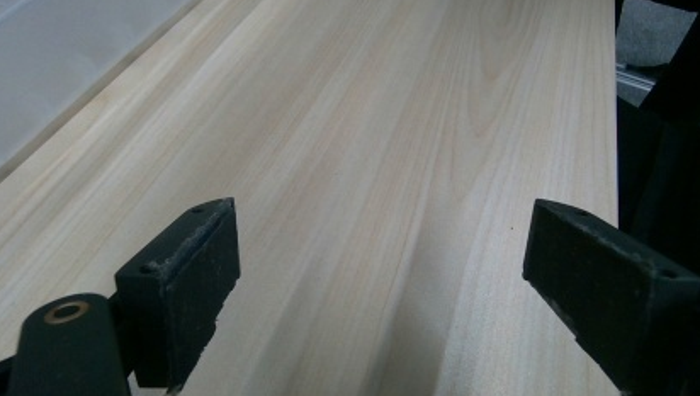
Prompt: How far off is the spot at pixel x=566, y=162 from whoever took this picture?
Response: The depth is 17.8 centimeters.

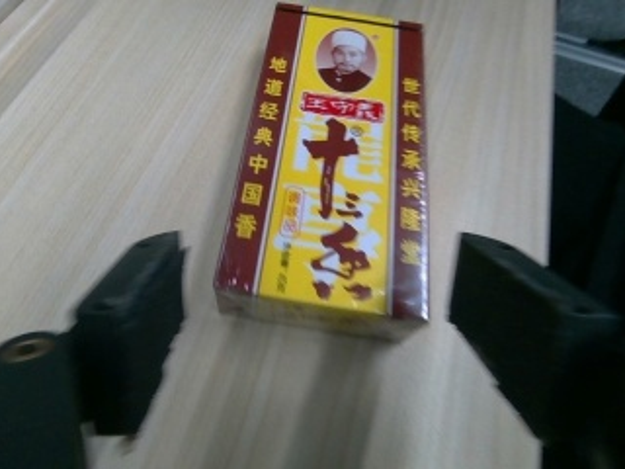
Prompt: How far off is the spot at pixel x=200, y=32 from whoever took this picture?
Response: The depth is 18.5 centimeters.

